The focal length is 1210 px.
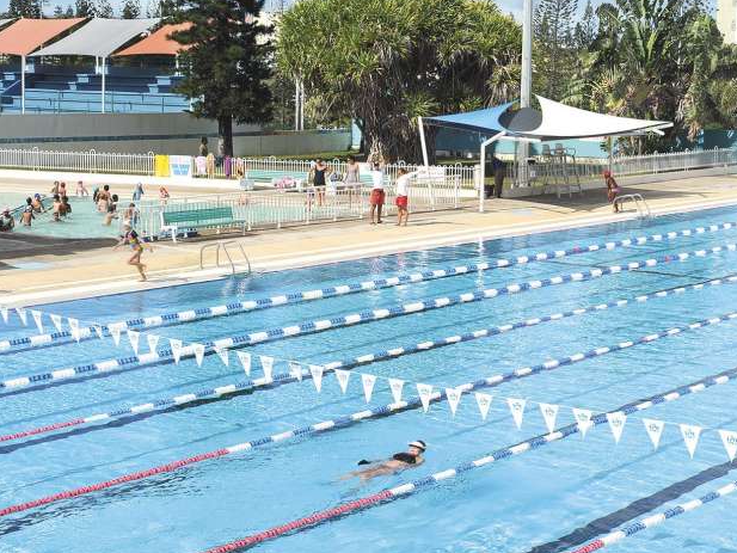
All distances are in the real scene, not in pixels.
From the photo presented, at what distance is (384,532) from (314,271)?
40.6 ft

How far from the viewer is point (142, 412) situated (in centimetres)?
1345

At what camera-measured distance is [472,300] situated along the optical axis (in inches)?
796

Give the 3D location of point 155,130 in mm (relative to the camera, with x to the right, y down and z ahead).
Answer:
(-9264, -6350, 52847)

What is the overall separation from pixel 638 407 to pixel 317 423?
352 cm

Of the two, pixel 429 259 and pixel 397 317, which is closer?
pixel 397 317

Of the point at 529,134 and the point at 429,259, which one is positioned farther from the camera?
the point at 529,134

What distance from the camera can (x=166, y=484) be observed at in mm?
11268

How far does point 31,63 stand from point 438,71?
106 feet

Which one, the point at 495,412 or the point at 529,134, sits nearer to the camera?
the point at 495,412

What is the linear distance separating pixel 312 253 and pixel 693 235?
10201 mm

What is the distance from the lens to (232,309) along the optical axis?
61.4ft

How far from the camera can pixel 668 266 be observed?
79.2 ft

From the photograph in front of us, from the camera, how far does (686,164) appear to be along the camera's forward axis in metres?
45.2

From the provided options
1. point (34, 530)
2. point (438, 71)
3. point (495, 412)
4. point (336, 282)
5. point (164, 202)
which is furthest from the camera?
point (438, 71)

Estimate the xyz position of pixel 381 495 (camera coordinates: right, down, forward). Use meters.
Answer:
(0.12, 1.96, 10.83)

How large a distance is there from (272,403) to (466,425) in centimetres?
234

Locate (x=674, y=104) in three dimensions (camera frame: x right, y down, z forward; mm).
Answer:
(12385, -6967, 48915)

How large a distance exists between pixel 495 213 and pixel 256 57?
63.7 feet

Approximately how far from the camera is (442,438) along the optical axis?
41.4 ft

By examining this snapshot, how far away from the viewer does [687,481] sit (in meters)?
11.3

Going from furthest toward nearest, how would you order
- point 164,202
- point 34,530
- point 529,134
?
point 529,134 > point 164,202 > point 34,530

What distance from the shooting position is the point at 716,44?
1907 inches
